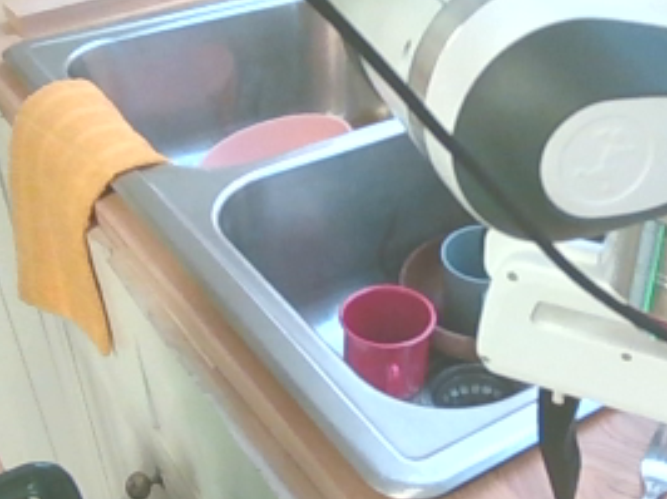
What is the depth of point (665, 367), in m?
0.461
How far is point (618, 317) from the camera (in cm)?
46.1
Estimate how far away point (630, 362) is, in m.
0.468
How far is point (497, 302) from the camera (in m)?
0.484
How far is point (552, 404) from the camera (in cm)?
51.1
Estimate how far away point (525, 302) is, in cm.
47.7
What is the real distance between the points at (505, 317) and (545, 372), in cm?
3.5
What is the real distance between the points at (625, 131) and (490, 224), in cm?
5.8
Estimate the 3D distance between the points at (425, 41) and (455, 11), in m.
0.016
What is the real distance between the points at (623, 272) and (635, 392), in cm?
7.9
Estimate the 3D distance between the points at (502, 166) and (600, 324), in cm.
16.3
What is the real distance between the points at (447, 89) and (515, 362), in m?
0.200
